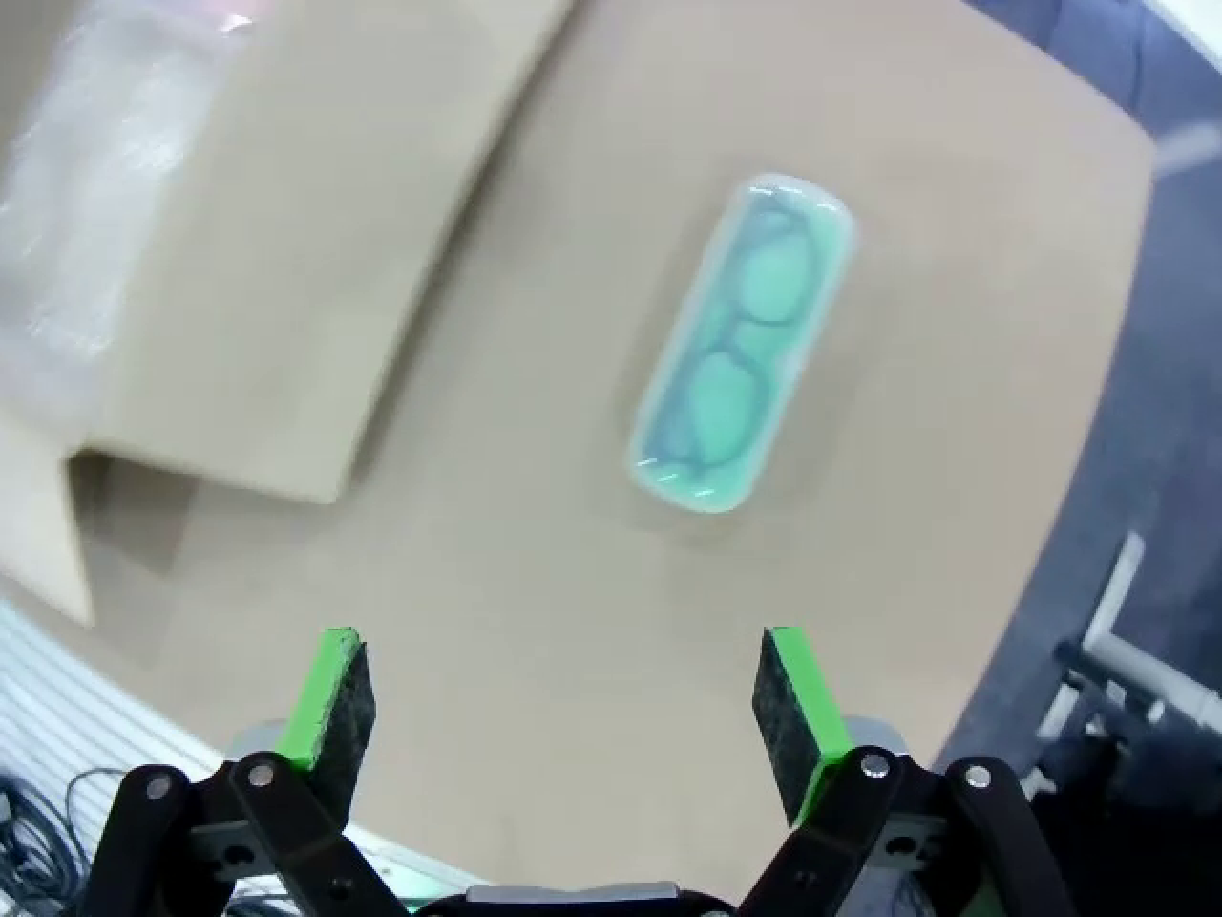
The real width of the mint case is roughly 0.07 m.
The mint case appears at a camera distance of 0.32 m.
